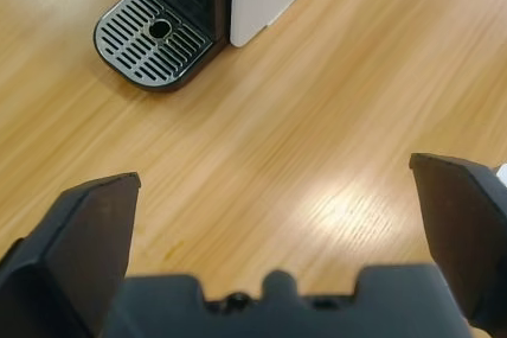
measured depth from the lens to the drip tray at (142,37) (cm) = 29.7
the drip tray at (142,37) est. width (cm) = 8.3
